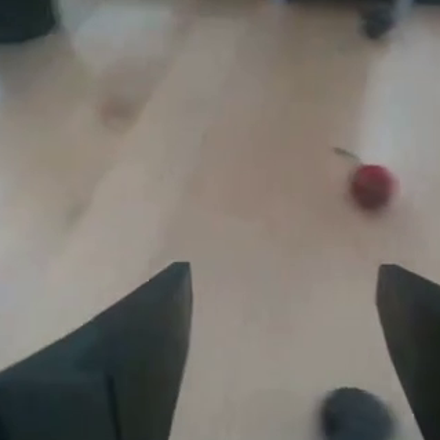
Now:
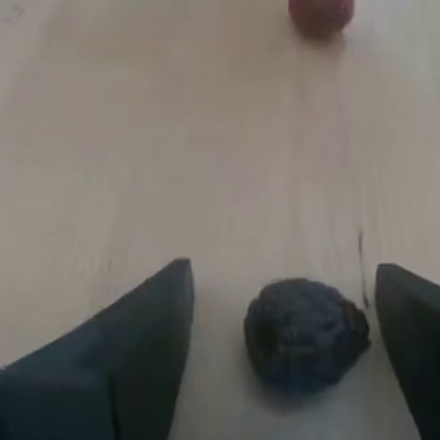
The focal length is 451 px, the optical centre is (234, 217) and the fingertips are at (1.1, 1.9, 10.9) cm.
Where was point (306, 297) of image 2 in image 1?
[359, 403]
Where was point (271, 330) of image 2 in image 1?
[335, 417]
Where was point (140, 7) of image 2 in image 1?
[247, 180]
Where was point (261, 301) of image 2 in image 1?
[332, 403]
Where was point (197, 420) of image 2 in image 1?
out of view
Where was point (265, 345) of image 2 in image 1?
[330, 426]
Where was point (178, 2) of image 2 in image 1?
[273, 177]
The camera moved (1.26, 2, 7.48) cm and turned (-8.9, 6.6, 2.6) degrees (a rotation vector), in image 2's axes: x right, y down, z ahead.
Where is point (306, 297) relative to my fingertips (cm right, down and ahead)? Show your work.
In image 1: (359, 403)
Lens distortion: small, but there's too little parallax to triangulate reliably
Depth ≈ 9.4 cm
Right of the camera = (x − centre x) × depth / focal length = (306 − 234) × 9.4 / 451 = 1.5 cm
Down from the camera = (y − centre y) × depth / focal length = (297 − 217) × 9.4 / 451 = 1.7 cm
From the fingertips = (right, down, depth) − fingertips = (1.5, 1.7, 9.4) − (1.1, 1.9, 10.9) = (0.4, -0.2, -1.5) cm
Between the fingers? yes
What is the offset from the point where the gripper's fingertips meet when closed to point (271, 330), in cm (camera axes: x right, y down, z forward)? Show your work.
In image 1: (335, 417)
Lens distortion: small, but there's too little parallax to triangulate reliably
Depth ≈ 9.1 cm
Right of the camera = (x − centre x) × depth / focal length = (271 − 234) × 9.1 / 451 = 0.7 cm
Down from the camera = (y − centre y) × depth / focal length = (330 − 217) × 9.1 / 451 = 2.3 cm
From the fingertips = (right, down, depth) − fingertips = (0.7, 2.3, 9.1) − (1.1, 1.9, 10.9) = (-0.4, 0.4, -1.8) cm
Between the fingers? yes
